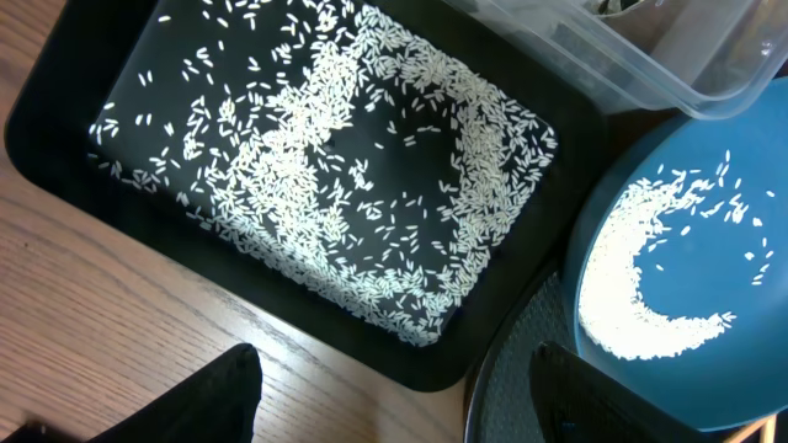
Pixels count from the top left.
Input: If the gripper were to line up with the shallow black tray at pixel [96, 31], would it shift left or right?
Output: left
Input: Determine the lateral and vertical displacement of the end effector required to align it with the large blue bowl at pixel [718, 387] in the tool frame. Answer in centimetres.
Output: right 21.8 cm, then down 14.7 cm
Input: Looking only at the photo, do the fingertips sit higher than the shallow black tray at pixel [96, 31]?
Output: no
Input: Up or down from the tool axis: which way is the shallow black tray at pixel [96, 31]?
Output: up
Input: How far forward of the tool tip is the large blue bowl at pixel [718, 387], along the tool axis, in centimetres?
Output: ~12.2 cm
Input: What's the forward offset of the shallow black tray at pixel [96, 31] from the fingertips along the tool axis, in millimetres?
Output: ~162 mm
